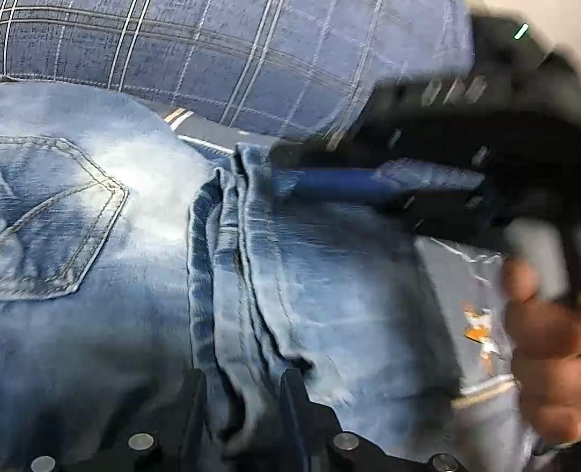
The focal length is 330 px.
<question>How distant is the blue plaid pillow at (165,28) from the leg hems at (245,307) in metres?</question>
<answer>0.352 m</answer>
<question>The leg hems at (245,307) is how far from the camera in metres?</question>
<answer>0.138 m</answer>
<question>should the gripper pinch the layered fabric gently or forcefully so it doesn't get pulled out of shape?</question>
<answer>gently</answer>
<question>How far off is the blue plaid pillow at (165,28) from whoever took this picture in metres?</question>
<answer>0.314 m</answer>
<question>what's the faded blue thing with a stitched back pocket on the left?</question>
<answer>it's a pair of denim jeans.</answer>
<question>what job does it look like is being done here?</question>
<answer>it looks like a pair of jeans is being folded.</answer>
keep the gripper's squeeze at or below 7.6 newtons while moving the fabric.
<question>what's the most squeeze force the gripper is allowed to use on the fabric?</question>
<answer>it can use up to 7.6 newtons.</answer>
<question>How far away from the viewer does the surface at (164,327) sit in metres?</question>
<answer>0.122 m</answer>
